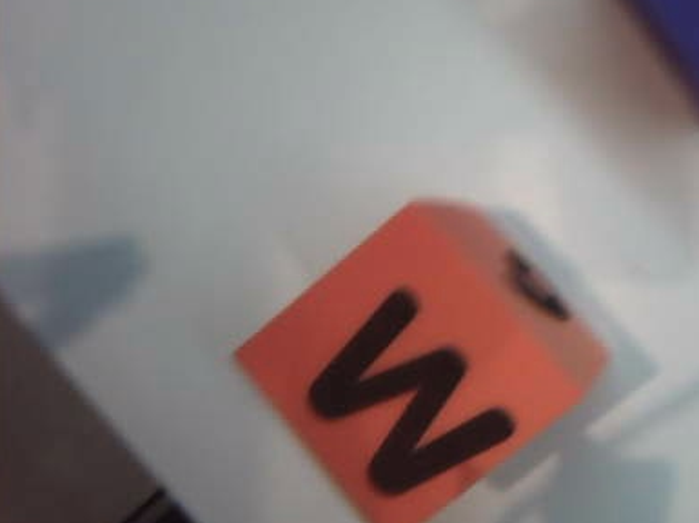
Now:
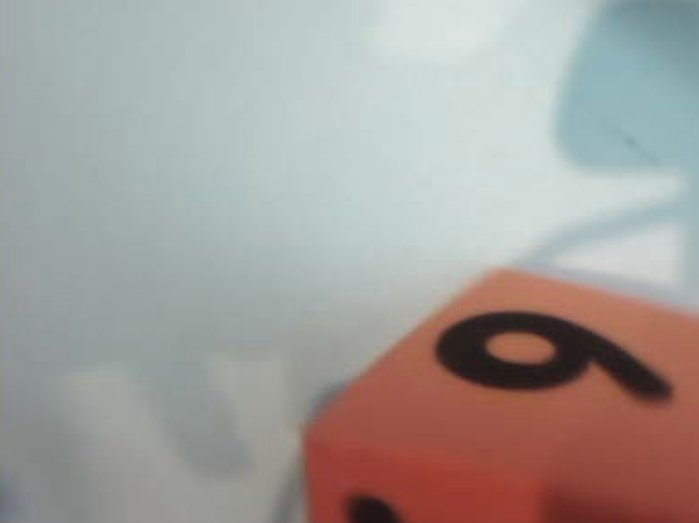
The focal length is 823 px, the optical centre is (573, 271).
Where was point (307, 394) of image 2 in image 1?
hidden
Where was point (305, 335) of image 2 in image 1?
hidden
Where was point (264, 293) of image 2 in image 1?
hidden
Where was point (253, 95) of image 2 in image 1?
[403, 198]
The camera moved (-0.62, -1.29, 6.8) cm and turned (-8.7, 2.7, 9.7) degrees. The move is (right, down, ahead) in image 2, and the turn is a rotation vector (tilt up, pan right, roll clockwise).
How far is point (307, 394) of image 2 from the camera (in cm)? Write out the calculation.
Same point in image 1: hidden, so can't triangulate
Estimated depth ~ 14.6 cm
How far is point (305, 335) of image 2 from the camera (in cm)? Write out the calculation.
Same point in image 1: hidden, so can't triangulate
Estimated depth ~ 14.3 cm
